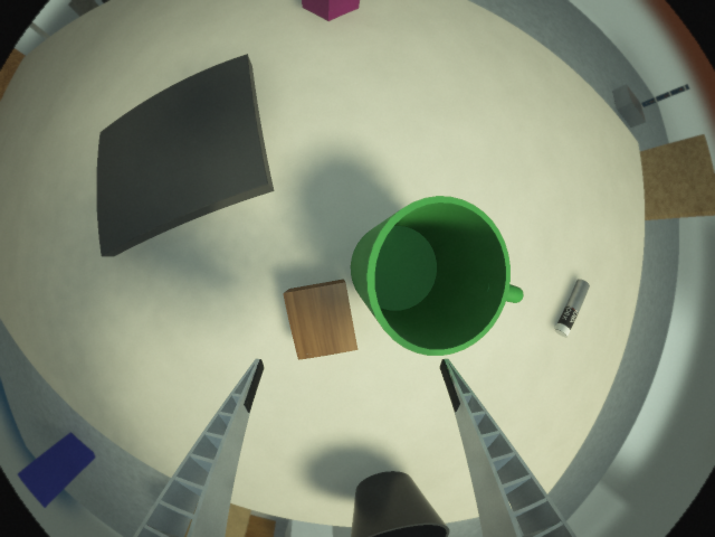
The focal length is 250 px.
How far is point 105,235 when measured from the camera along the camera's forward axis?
14.5 centimetres

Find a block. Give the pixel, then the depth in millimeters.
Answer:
(321, 319), 164 millimeters

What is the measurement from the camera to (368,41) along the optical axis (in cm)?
18.0

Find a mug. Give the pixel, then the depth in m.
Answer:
[435,275], 0.192 m

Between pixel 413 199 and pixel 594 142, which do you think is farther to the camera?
pixel 594 142

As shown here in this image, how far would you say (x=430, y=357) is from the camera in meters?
0.199

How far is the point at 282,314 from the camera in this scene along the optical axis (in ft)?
0.609

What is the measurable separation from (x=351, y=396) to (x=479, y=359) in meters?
0.121

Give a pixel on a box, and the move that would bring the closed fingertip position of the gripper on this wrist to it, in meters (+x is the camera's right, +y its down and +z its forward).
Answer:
(181, 157), offset (-0.134, -0.140, 0.022)

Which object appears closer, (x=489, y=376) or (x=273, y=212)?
(x=273, y=212)

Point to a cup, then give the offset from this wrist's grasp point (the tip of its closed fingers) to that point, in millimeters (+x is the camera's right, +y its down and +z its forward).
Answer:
(393, 509), offset (34, 149, 14)

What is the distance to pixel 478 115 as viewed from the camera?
19.5cm

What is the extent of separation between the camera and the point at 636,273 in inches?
9.33

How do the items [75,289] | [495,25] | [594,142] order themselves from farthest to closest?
[594,142], [495,25], [75,289]

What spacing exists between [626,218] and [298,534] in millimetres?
1810

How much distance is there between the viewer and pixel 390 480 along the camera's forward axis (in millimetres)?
186

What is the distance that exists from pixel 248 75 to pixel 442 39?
0.685ft

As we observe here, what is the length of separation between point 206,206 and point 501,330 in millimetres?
268

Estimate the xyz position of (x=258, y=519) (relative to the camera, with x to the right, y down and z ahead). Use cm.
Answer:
(-64.7, 164.1, 98.4)

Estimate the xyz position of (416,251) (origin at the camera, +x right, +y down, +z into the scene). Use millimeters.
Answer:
(45, -13, 190)

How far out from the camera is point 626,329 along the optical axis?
239 millimetres

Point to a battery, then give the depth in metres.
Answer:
[572, 308], 0.200 metres
